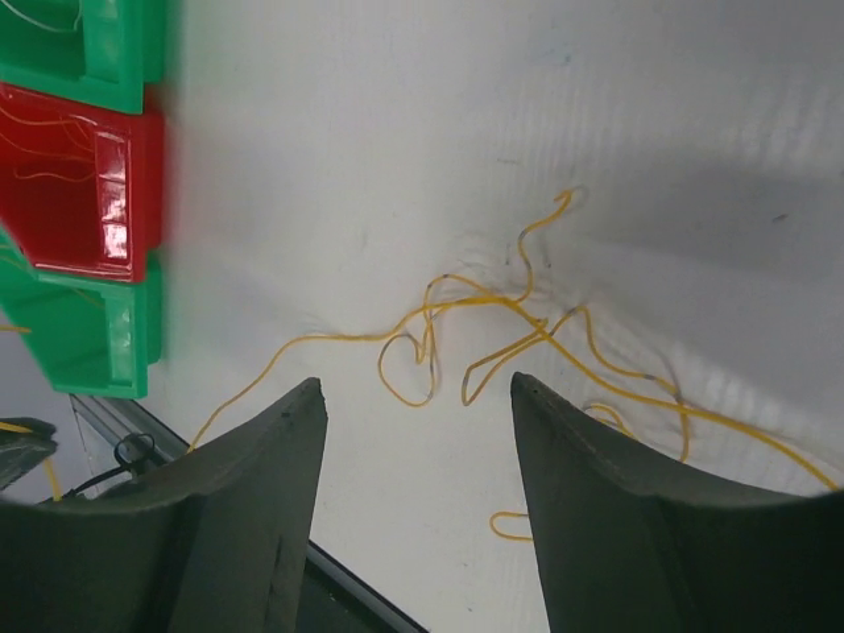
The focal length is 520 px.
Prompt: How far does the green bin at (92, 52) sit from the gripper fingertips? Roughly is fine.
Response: 10 inches

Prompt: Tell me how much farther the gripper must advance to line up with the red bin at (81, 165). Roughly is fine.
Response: 11 inches

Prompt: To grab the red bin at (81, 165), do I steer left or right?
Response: left

